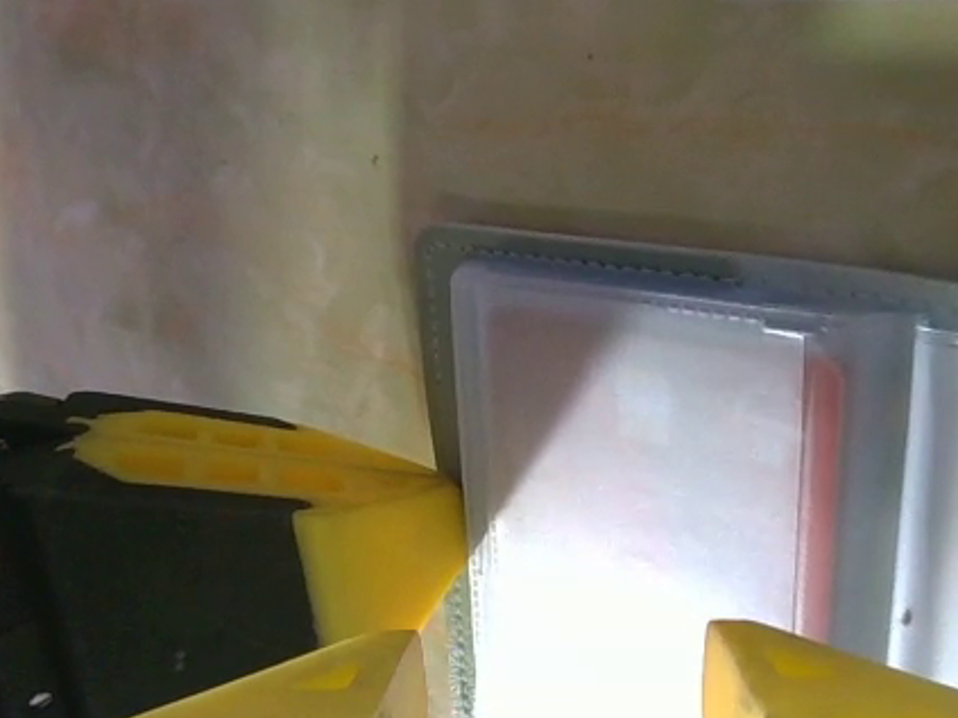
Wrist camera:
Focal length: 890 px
**Does a rightward nudge carry the red credit card @ (823, 481) toward the centre or away from the centre of the image?
Options: toward the centre | away from the centre**
away from the centre

**To push the red credit card @ (823, 481) toward the frosted sleeve @ (633, 481), which side of the red credit card @ (823, 481) does my hand go on, left or right, from the camera's view?
Options: right | left**
right

**Which side, left or right, should the arm veer to avoid clipping the frosted sleeve @ (633, 481)?
Options: left | right**
left

